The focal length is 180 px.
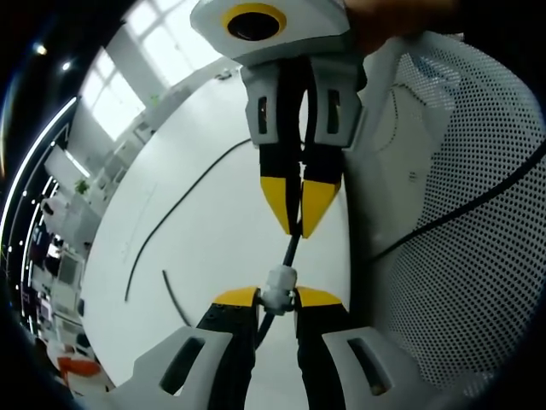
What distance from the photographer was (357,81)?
75mm

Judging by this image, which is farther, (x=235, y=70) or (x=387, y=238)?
(x=235, y=70)

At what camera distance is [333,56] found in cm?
7.3

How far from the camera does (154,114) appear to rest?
3.682ft

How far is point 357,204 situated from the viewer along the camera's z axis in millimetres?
245

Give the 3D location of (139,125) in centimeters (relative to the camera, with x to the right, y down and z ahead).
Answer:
(-230.9, -136.7, 220.4)

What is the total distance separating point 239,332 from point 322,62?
0.15m

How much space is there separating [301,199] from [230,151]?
1.176 feet

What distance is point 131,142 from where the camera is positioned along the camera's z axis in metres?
2.22

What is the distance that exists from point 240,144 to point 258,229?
252mm

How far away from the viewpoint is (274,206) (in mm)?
130

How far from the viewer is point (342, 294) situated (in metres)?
0.18

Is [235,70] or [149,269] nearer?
[149,269]

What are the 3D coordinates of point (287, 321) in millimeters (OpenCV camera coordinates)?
(16, 140, 187)

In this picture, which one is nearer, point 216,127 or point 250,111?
point 250,111

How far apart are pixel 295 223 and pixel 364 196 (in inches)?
6.17

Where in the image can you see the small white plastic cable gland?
(279, 284)

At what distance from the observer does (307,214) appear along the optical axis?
0.392ft
